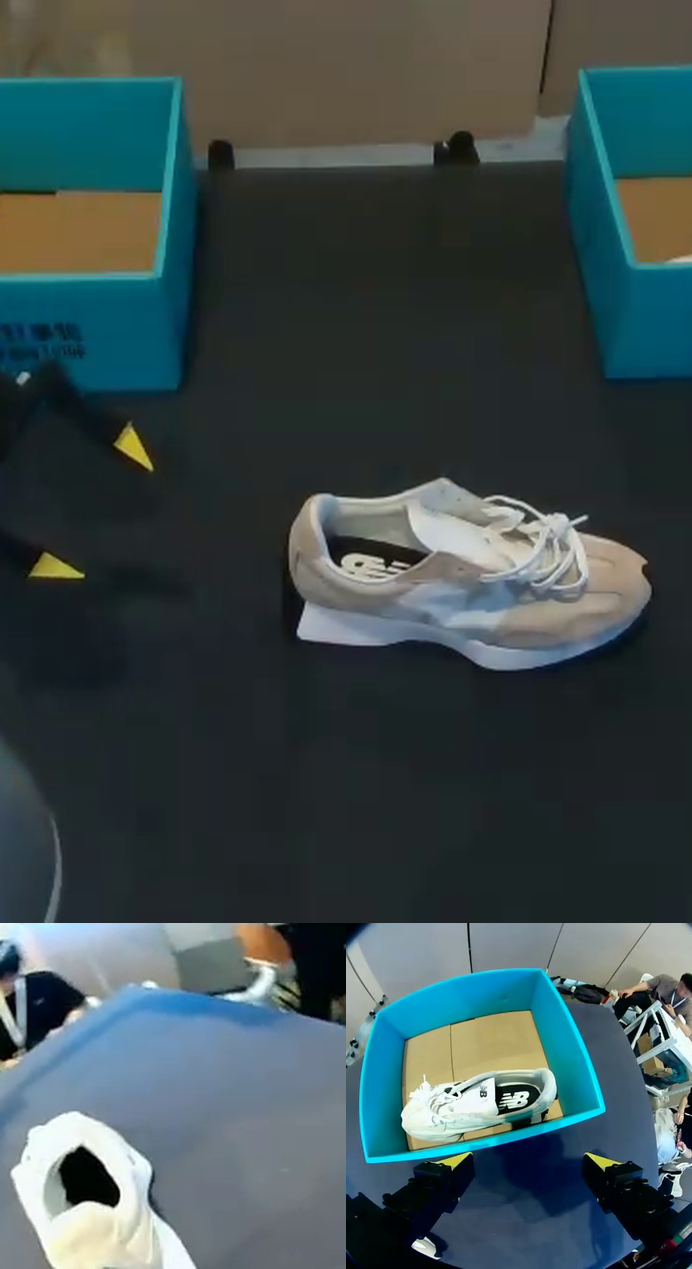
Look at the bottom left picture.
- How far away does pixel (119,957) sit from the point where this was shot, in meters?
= 2.147
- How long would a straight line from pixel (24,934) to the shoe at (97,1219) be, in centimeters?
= 211.4
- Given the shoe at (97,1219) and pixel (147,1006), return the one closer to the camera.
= shoe at (97,1219)
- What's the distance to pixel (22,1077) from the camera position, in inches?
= 35.8
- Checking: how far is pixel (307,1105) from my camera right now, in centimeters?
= 39.3
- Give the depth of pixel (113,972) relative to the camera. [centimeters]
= 216.8
